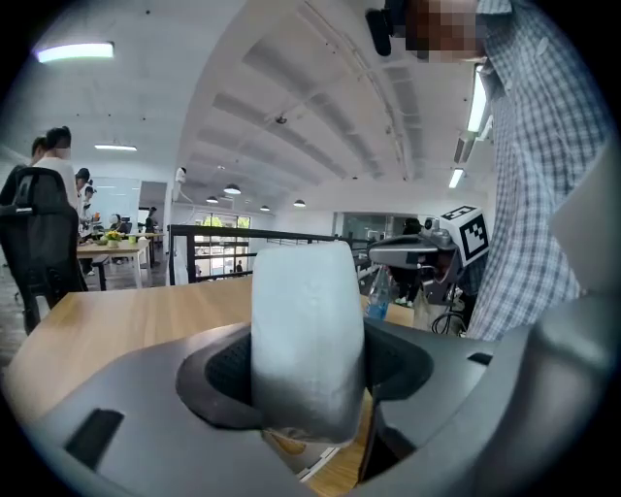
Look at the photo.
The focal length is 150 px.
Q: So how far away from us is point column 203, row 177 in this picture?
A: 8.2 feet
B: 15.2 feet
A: B
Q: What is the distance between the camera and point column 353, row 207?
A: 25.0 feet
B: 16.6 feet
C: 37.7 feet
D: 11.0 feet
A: B
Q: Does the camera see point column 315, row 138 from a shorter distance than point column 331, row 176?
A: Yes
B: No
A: A
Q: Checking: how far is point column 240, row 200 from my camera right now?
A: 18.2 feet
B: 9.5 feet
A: A
